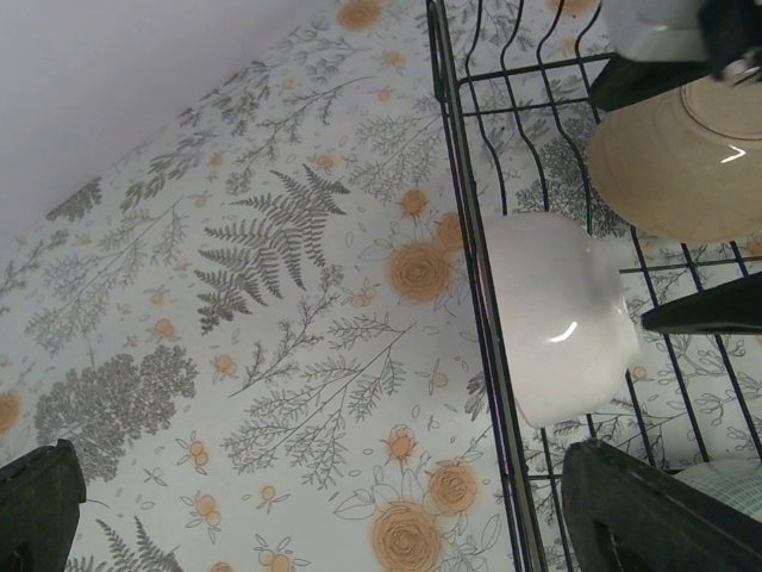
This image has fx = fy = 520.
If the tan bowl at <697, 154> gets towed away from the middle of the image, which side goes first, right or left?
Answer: right
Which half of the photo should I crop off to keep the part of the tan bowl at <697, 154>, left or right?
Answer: left
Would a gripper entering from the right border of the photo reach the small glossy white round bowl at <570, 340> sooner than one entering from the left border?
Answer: yes
